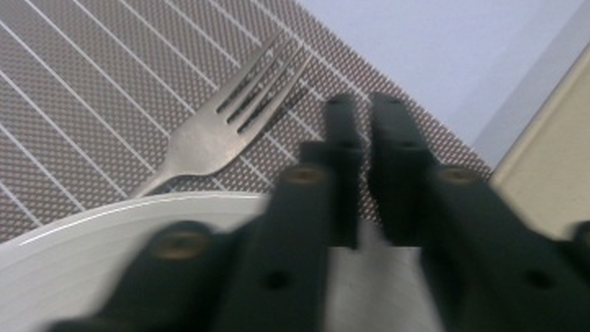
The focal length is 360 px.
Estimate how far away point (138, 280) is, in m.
0.054
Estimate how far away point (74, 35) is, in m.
0.135
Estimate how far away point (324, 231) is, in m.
0.064
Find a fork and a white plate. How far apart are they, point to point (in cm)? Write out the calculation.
Fork: at (219, 130), depth ≈ 13.1 cm
White plate: at (56, 267), depth ≈ 8.7 cm
Gap across the image ≈ 4.5 cm
Depth gap = 13.1 - 8.7 = 4.4 cm
Straight-line distance = √(gap across the image² + depth gap²) = √(4.5² + 4.4²) = 6.3 cm
